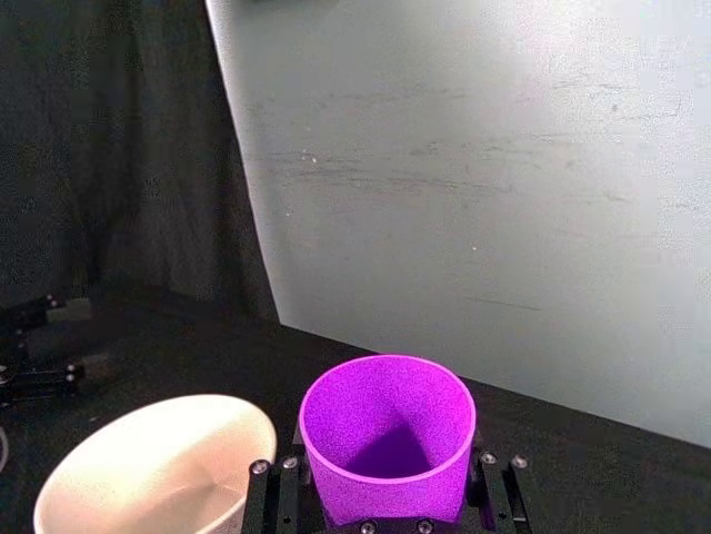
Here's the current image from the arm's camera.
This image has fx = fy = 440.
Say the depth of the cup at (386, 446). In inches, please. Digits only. 6.5
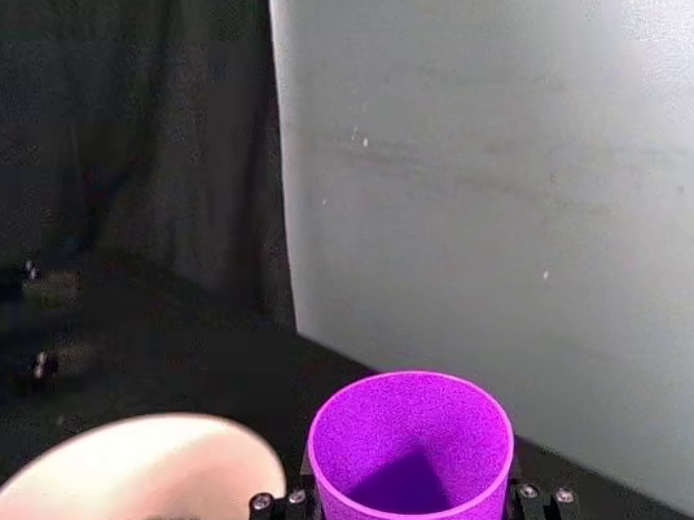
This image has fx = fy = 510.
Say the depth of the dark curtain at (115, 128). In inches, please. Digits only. 32.8
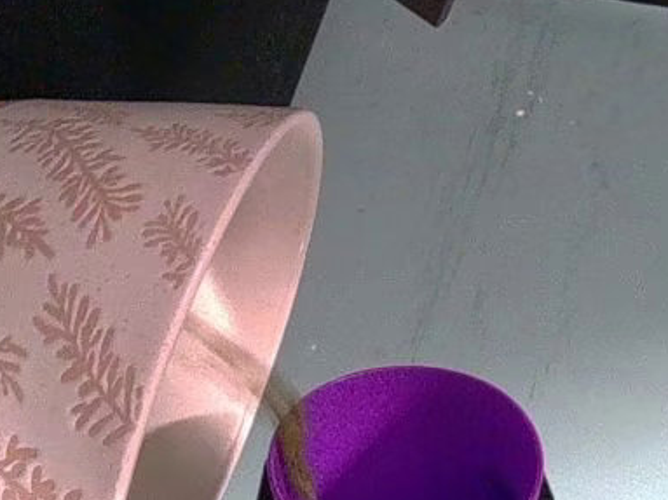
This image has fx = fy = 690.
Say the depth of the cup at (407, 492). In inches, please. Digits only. 6.5
